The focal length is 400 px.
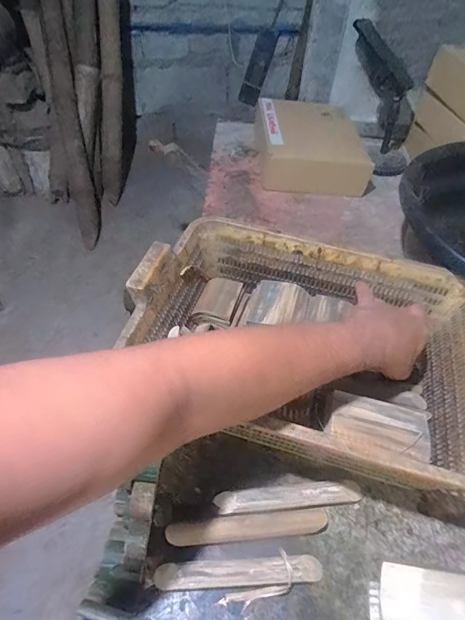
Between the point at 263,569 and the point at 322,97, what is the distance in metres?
0.969

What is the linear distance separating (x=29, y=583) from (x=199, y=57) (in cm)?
186.8

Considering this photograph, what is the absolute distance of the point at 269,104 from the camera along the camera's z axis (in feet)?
2.879

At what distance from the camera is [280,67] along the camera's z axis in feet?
3.012

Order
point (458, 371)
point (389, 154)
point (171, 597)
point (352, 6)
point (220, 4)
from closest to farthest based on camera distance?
point (171, 597)
point (458, 371)
point (352, 6)
point (389, 154)
point (220, 4)

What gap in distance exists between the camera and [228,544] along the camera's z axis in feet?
1.248

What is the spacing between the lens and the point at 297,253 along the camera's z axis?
1.829 ft

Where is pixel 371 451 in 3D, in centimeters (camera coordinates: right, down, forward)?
(13.7, 14.1, 38.9)

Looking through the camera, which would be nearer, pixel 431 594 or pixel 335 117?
pixel 431 594

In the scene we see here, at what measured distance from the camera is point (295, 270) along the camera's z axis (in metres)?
0.567

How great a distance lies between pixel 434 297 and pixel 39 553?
2.972 feet

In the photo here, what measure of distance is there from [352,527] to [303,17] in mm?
937

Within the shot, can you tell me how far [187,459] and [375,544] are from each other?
0.692 ft

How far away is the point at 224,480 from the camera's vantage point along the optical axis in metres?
0.420

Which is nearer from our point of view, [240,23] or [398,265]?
[398,265]

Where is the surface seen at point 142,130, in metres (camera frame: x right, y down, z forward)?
(-0.424, -0.841, 1.896)

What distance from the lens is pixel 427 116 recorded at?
962 mm

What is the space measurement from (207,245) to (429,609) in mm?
477

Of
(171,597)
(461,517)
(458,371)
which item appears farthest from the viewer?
(458,371)

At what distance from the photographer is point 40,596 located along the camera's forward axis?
2.519 feet

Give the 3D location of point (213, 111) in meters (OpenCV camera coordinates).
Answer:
(-0.091, -0.921, 1.885)

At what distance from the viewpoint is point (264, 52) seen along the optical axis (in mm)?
890
